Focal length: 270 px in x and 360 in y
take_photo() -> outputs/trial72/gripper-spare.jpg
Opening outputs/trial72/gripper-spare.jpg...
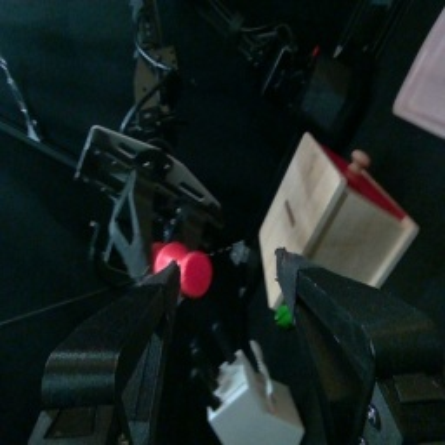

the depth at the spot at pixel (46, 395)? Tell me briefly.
Roughly 2.7 in.
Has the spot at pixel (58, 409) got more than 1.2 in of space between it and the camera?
yep
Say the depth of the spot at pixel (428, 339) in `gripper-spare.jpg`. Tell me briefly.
2.8 in or so.
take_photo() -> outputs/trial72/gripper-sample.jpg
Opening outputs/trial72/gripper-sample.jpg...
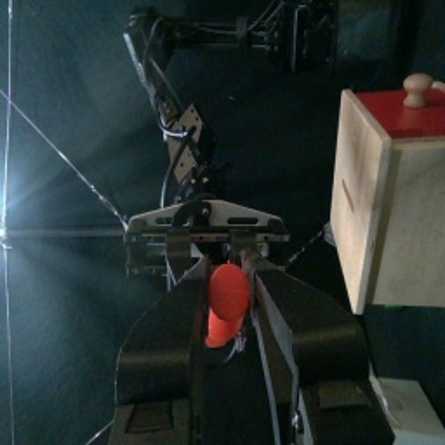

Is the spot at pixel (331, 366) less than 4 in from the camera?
yep
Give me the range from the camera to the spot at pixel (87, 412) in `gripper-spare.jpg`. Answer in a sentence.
The spot at pixel (87, 412) in `gripper-spare.jpg` sits about 2.7 in away.
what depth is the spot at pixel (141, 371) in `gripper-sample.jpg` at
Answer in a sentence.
The depth is 2.7 in.
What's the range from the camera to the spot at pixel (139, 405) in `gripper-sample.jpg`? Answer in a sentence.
Its depth is about 2.7 in.
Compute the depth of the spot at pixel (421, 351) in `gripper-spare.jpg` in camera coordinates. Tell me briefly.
2.8 in, roughly.
